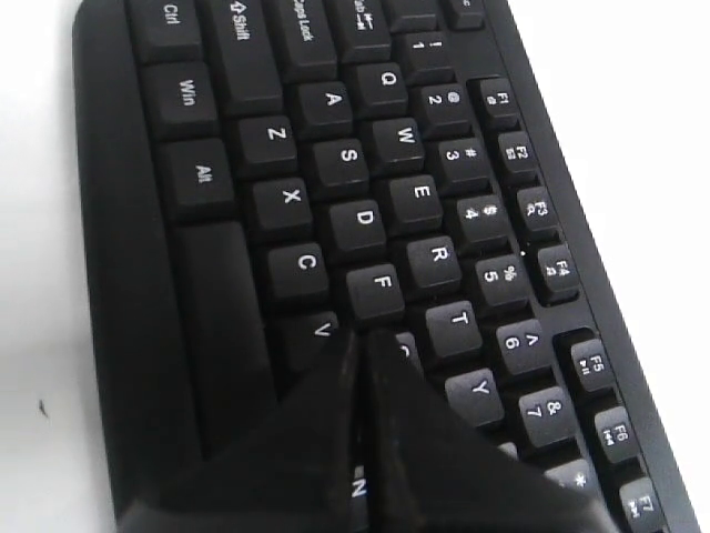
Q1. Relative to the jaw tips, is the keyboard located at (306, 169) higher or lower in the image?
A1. Higher.

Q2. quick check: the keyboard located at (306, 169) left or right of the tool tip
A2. left

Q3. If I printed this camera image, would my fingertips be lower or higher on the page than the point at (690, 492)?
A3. Higher.

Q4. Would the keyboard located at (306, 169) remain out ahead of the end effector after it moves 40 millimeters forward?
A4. Yes.

